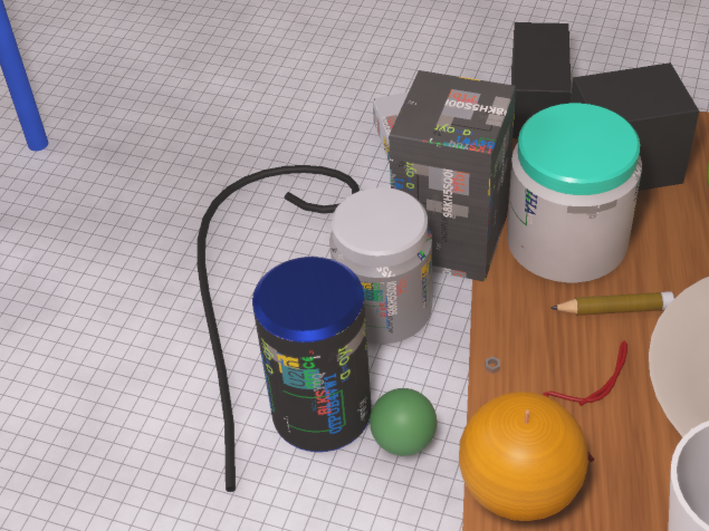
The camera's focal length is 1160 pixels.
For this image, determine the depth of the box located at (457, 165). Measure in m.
0.765
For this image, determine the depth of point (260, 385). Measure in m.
0.790
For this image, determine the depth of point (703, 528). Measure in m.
0.590
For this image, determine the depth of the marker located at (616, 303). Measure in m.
0.806
